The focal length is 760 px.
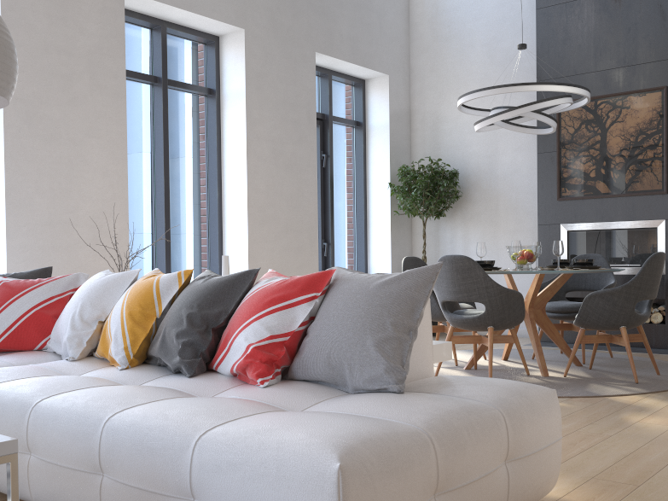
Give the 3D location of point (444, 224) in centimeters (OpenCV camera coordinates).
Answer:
(130, -30, 885)

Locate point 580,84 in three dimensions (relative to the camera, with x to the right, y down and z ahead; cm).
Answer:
(244, -164, 751)

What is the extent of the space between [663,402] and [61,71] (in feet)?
15.3

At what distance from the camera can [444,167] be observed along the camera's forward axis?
348 inches

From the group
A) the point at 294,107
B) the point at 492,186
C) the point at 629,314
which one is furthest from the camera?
the point at 492,186

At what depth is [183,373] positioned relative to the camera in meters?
2.86

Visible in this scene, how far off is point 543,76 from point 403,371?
19.9 feet

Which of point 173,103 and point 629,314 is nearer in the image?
point 629,314

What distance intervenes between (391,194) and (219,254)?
2.32 metres

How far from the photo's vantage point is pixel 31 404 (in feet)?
8.31

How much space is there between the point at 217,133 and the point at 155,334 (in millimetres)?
4310

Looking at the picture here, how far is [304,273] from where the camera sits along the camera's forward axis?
25.0 feet

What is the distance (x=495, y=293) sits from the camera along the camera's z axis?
16.9ft

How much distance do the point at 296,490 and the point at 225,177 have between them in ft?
18.6

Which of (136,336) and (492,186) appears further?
(492,186)

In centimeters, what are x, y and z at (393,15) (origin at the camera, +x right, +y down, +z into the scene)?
(70, -273, 891)

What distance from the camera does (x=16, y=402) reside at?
2.58 metres

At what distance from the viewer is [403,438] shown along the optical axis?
1.92m

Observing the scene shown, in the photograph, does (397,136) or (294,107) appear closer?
(294,107)

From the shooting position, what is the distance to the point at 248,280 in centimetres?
297

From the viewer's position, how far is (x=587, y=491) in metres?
2.75

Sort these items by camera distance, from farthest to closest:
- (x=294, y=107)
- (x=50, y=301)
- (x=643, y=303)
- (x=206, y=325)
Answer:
(x=294, y=107) > (x=643, y=303) > (x=50, y=301) > (x=206, y=325)

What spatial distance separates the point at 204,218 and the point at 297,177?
1.02 m
